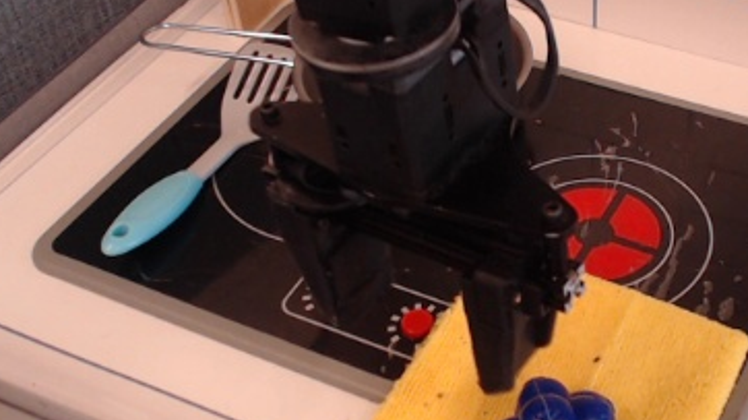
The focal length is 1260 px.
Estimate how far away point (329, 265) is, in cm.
36.1
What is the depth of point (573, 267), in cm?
32.0
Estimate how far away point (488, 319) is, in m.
0.325
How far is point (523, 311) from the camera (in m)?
0.324
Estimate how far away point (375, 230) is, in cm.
34.6
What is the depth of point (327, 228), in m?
0.354
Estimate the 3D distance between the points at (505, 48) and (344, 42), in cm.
5.1
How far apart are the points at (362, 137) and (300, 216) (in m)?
0.045
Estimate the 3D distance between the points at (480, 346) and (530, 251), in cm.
3.6
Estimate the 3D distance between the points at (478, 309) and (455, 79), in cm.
5.9
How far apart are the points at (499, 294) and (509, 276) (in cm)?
0.5
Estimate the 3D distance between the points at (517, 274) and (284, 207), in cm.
7.4
